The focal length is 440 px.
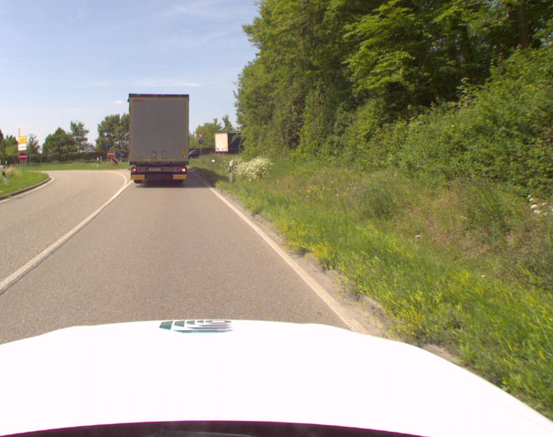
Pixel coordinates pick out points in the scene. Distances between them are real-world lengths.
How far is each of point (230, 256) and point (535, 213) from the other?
13.4 ft

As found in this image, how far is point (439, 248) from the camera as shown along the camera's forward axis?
24.8 ft

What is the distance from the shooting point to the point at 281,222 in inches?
328

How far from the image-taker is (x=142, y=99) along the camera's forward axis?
17211 mm

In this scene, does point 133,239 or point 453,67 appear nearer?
point 133,239

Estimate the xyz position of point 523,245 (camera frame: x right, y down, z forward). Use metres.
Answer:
(2.84, 0.27, 6.08)

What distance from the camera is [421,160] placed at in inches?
429

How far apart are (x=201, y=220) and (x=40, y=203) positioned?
20.6 ft

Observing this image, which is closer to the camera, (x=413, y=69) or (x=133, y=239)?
(x=133, y=239)

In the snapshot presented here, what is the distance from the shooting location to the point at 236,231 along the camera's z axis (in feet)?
28.4

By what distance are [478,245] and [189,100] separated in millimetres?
13330

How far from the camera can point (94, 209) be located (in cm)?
1128

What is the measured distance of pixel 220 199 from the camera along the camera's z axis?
1436 centimetres

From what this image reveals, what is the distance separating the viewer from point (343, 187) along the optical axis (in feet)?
43.1

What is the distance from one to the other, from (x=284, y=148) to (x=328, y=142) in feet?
18.4

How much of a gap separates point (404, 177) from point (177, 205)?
599 cm

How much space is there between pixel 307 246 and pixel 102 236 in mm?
3744

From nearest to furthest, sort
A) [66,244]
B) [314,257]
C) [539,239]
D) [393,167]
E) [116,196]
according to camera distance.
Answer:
1. [314,257]
2. [539,239]
3. [66,244]
4. [393,167]
5. [116,196]

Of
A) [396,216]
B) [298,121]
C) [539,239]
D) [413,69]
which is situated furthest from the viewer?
[298,121]

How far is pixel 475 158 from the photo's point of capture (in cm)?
928

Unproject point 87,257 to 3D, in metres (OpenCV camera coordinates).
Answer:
(-2.75, 0.58, 6.15)

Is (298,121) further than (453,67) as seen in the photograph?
Yes

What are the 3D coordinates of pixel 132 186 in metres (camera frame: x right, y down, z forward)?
(-6.42, -1.33, 18.75)
